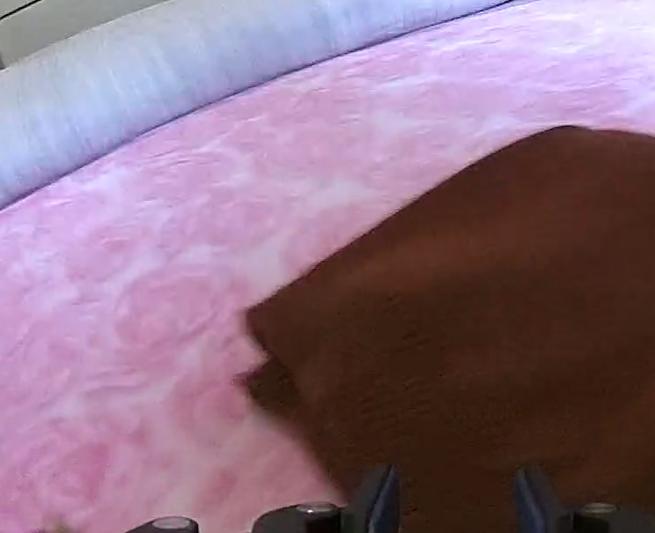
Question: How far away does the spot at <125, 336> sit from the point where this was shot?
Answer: 15.5 inches

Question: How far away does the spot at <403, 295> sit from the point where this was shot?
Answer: 11.0 inches

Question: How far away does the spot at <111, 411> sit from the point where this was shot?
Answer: 12.9 inches

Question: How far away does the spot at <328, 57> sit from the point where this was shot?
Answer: 33.3 inches

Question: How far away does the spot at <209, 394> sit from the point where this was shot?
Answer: 12.6 inches

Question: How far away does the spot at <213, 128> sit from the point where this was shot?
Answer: 28.2 inches

